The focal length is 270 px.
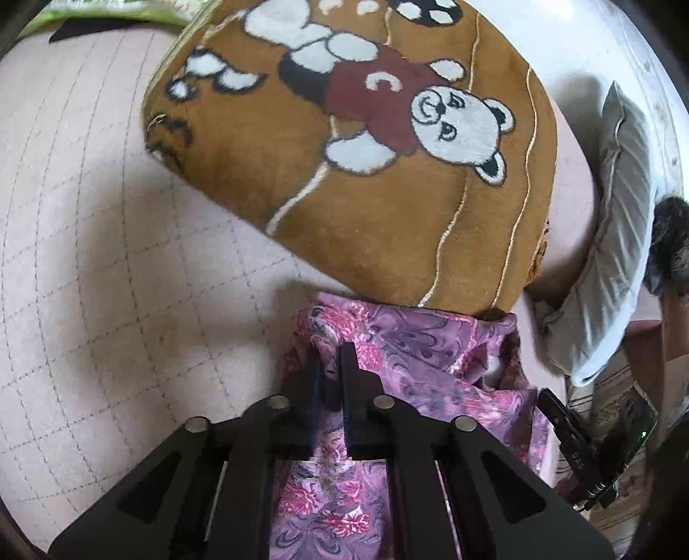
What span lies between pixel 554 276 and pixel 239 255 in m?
0.475

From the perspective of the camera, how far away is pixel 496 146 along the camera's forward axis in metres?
0.178

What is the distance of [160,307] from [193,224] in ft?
0.177

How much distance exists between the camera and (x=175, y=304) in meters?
0.128

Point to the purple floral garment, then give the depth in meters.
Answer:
(414, 358), 0.172 meters

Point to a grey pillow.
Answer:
(620, 267)

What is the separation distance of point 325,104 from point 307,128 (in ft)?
0.087

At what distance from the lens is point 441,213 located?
180mm

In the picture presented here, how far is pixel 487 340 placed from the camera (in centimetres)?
18.8

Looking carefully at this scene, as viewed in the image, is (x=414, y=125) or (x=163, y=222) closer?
(x=163, y=222)

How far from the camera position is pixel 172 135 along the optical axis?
11.8 cm

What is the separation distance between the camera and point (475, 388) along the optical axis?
0.176m

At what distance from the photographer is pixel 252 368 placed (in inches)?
5.48

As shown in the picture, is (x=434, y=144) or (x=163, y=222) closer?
(x=163, y=222)

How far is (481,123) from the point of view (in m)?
0.175

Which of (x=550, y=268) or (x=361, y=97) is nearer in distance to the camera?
(x=361, y=97)

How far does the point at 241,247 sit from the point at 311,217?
0.047 metres

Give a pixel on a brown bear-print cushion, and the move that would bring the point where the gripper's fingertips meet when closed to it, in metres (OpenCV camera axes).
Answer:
(366, 181), offset (0.022, -0.100, 0.032)

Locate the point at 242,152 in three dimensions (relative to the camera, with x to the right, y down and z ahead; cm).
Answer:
(-5.3, -7.5, 13.4)

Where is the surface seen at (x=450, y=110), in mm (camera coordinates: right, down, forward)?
(98, -145, 173)
